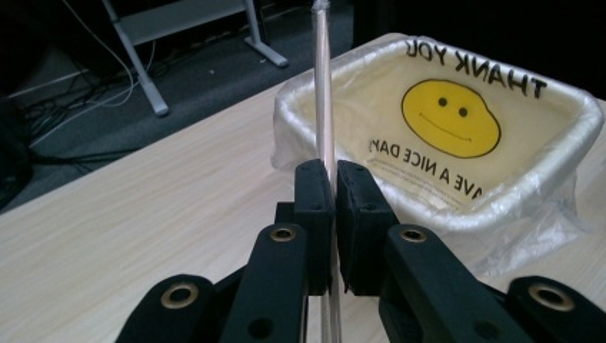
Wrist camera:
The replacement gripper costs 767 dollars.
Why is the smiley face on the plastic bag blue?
The smiley face is actually yellow, not blue.
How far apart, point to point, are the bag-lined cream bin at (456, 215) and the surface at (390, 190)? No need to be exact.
around 3cm
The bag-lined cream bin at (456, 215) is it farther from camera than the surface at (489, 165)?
no
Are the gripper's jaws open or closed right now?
Closed on a thin object
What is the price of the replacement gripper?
767 dollars
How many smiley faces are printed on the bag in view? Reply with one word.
One
